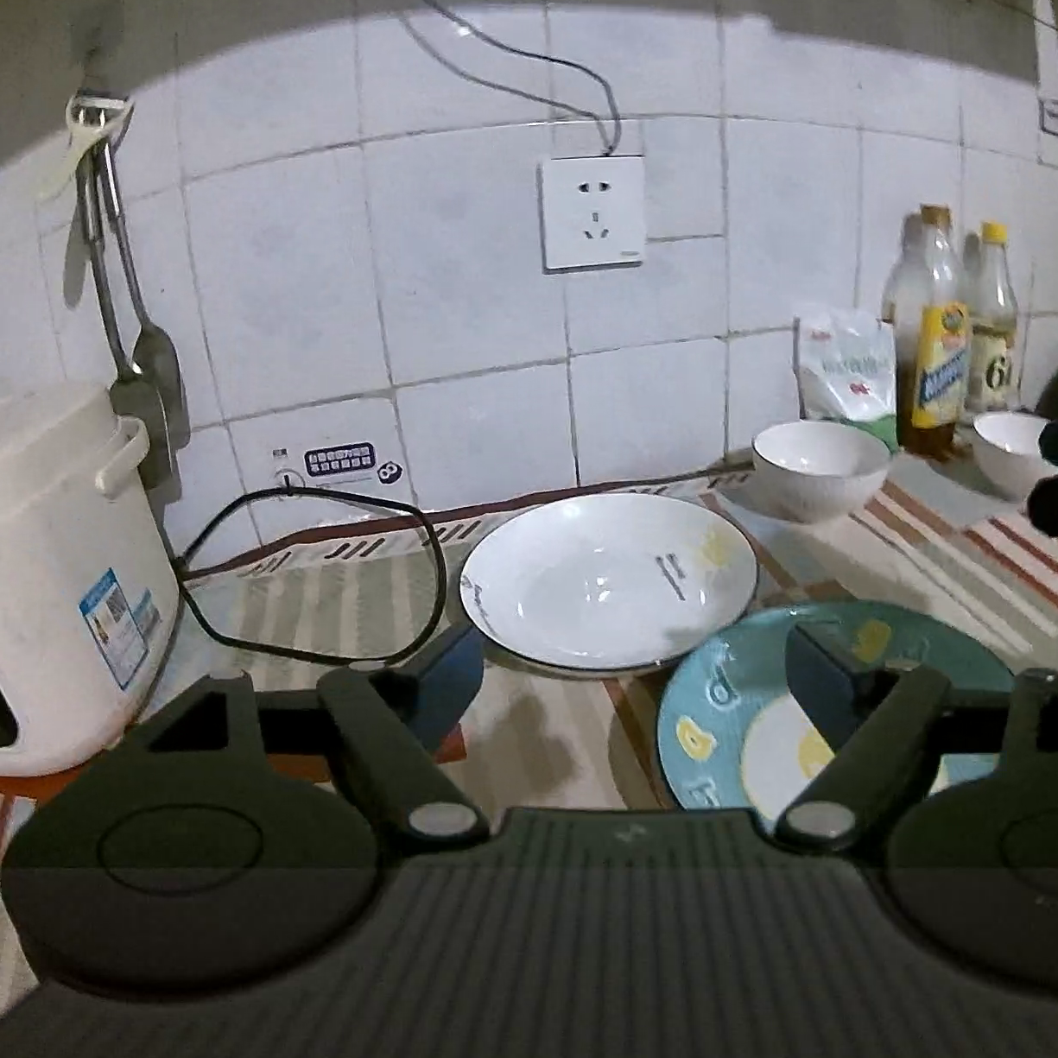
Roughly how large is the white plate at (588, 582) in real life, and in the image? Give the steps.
True size ≈ 20.0 cm
Edges: (460, 582), (755, 582)
Size in the image = 755 - 460 = 295 px
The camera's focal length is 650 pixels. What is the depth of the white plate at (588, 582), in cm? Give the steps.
Distance = focal length · true size / size in the image = 650 · 20.0 / 295 = 44.1 cm
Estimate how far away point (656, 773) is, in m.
0.317
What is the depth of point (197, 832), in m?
0.049
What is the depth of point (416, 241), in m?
0.468
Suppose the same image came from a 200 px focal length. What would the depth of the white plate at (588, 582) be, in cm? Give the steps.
Distance = focal length · true size / size in the image = 200 · 20.0 / 295 = 13.6 cm
